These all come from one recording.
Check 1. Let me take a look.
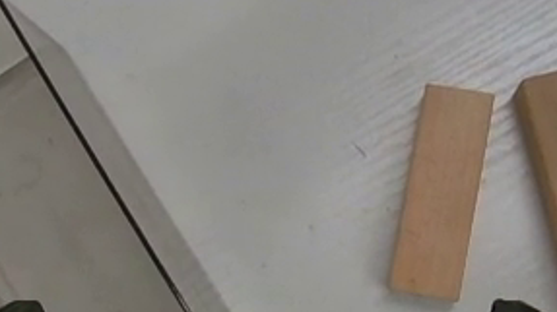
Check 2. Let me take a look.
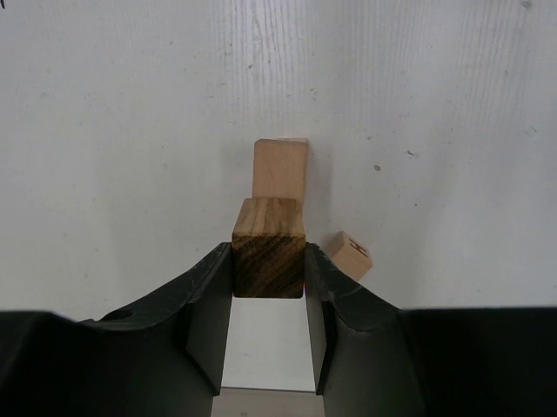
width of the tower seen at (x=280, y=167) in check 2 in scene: 2.9 cm
